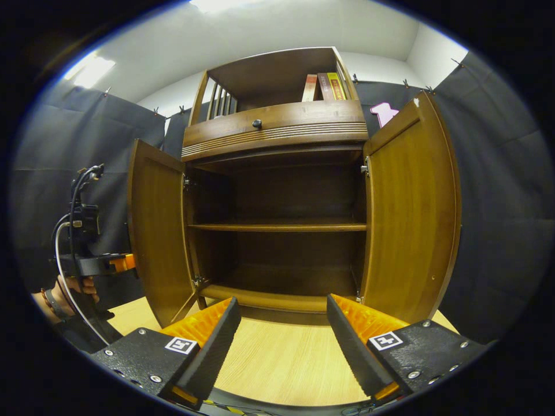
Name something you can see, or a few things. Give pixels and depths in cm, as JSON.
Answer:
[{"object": "brown wooden shoe cabinet", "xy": [274, 130], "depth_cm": 46.8}]

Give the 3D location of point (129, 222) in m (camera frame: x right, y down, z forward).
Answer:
(-0.301, 0.030, 0.286)

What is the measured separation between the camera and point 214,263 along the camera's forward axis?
2.382ft

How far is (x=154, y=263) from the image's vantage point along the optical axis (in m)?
0.345

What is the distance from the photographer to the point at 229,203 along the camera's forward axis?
2.897 feet

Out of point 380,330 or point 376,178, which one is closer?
point 380,330

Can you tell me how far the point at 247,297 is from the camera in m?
0.568

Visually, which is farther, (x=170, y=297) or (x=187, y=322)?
(x=170, y=297)

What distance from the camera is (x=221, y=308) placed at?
0.120m

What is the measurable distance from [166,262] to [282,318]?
1.468 feet

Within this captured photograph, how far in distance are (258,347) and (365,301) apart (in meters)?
0.334

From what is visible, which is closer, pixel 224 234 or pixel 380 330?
pixel 380 330

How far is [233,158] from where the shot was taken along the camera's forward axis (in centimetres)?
51.7

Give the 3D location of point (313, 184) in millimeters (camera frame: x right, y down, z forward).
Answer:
(165, -124, 841)

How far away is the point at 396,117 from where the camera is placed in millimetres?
214

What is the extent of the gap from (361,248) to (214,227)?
1.556ft

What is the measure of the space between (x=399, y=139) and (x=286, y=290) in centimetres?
63.6

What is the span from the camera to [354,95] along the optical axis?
42.1cm
